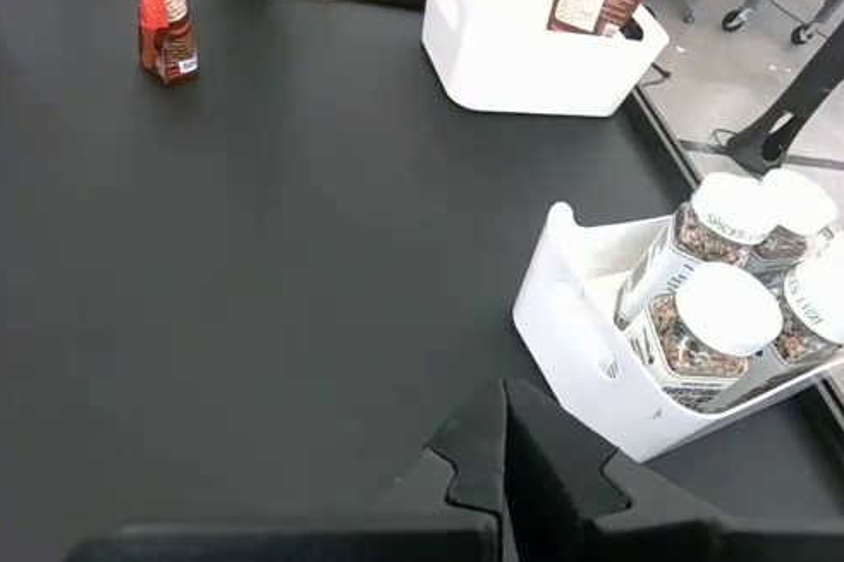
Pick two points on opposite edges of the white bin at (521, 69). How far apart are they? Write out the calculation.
True size ≈ 20.3 cm
Opposite edges: (427, 48), (654, 59)
Size in pixels = √((654 - 427)² + (59 - 48)²) = 227 px
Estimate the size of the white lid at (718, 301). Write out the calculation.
True size ≈ 4.3 cm
Opposite edges: (691, 274), (762, 344)
Size in pixels = √((762 - 691)² + (344 - 274)²) = 100 px
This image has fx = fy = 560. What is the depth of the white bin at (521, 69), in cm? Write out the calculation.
Depth = focal length · true size / size in pixels = 560 · 20.3 / 227 = 50.1 cm
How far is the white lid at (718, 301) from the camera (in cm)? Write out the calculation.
Depth = focal length · true size / size in pixels = 560 · 4.3 / 100 = 24.1 cm
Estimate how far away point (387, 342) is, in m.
0.322
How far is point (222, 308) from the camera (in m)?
0.305
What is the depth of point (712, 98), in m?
2.489
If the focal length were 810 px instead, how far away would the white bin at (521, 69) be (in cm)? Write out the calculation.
Depth = focal length · true size / size in pixels = 810 · 20.3 / 227 = 72.4 cm
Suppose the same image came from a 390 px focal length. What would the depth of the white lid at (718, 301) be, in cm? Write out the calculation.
Depth = focal length · true size / size in pixels = 390 · 4.3 / 100 = 16.8 cm
